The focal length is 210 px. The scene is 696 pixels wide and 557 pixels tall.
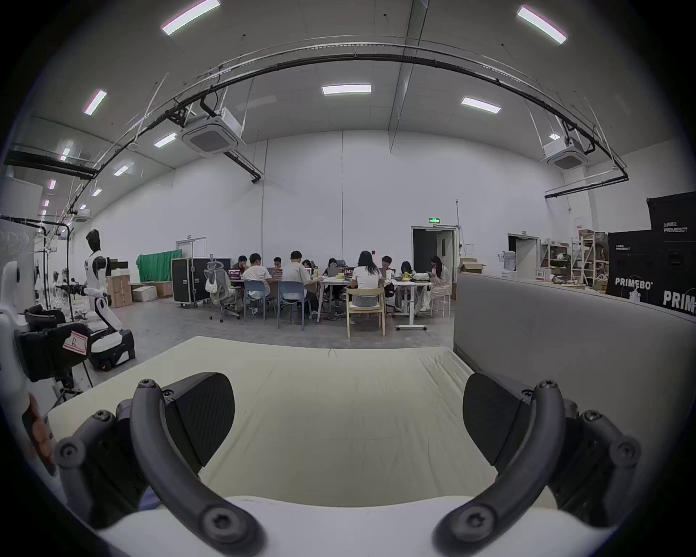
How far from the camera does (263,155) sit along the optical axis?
19.067 ft

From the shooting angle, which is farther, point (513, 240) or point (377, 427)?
point (513, 240)

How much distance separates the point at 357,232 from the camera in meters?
5.929

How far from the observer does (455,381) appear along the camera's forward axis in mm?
848

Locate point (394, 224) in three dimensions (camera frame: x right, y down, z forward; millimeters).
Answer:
(1393, -1619, 5871)

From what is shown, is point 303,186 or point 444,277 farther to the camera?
point 303,186

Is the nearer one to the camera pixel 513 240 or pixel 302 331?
pixel 302 331

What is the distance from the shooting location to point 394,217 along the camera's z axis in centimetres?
585.1

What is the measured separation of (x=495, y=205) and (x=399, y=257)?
4.072m

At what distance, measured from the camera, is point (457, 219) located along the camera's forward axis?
5777mm

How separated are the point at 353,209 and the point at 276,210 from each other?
2387mm

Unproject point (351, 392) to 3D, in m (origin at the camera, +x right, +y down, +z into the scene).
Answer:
(0.015, 0.511, 0.841)

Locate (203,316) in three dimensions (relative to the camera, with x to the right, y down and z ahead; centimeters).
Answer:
(-312.3, 80.0, 372.4)

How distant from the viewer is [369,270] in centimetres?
291.9

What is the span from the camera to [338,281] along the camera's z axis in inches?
143.05

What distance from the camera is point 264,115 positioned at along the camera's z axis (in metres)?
4.375

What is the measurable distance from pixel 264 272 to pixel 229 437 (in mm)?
3240

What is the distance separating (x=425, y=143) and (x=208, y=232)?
8.067m

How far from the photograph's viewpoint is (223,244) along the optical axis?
20.146ft

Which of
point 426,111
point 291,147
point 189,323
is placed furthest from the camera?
point 291,147

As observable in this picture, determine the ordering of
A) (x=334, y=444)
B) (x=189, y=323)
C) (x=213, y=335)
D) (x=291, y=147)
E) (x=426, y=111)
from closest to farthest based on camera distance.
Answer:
(x=334, y=444) → (x=213, y=335) → (x=189, y=323) → (x=426, y=111) → (x=291, y=147)

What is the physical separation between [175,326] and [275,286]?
2.155 metres

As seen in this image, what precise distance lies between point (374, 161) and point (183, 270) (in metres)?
6.202
